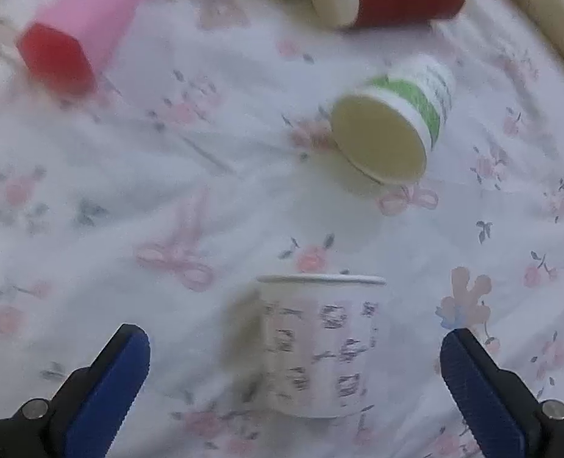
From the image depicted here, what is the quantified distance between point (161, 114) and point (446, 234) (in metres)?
0.219

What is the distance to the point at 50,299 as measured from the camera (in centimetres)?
18.7

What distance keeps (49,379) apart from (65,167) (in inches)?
5.19

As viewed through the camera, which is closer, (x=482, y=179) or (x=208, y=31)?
(x=208, y=31)

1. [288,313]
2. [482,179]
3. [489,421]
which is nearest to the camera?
[489,421]

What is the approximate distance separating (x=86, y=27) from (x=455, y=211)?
290 mm

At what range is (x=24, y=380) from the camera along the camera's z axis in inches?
6.57

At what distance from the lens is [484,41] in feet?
1.045

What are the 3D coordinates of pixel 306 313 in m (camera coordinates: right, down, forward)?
(0.011, 0.039, 0.171)

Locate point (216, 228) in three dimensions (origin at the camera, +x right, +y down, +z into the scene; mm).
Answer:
(-40, -1, 226)

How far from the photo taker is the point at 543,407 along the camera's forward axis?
6.7 cm

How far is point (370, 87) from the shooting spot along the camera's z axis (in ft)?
0.705

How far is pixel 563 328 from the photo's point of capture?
25.1cm

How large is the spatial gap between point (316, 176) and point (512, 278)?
17.8 cm

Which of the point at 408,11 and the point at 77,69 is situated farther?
the point at 408,11

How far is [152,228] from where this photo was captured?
21.6cm

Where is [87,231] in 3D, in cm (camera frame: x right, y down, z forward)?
(-11.8, 0.1, 20.7)

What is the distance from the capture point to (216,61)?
25.3 centimetres

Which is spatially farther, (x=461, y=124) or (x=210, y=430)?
(x=461, y=124)

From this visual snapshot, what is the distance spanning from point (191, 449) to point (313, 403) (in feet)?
0.274

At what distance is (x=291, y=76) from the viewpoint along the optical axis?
262 millimetres

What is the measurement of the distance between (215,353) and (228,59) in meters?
0.202

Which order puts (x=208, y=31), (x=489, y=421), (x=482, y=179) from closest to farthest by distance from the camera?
(x=489, y=421) < (x=208, y=31) < (x=482, y=179)
